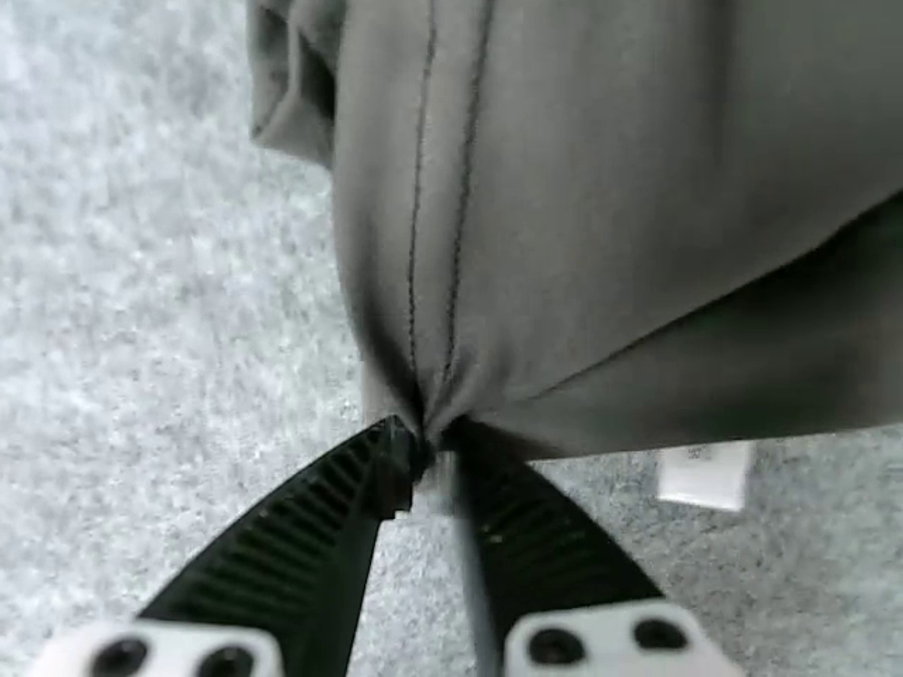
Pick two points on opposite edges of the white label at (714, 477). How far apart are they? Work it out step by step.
Real span ≈ 1.9 cm
Edges: (658, 477), (747, 477)
Span in pixels = 747 - 658 = 89 px
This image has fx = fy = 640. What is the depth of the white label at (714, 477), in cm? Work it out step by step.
Depth = focal length * real span / span in pixels = 640 * 1.9 / 89 = 13.7 cm
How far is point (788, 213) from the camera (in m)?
0.11
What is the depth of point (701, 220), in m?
0.11
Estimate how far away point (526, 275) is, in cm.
11.3
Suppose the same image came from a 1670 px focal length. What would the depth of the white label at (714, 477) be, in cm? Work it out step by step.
Depth = focal length * real span / span in pixels = 1670 * 1.9 / 89 = 35.7 cm
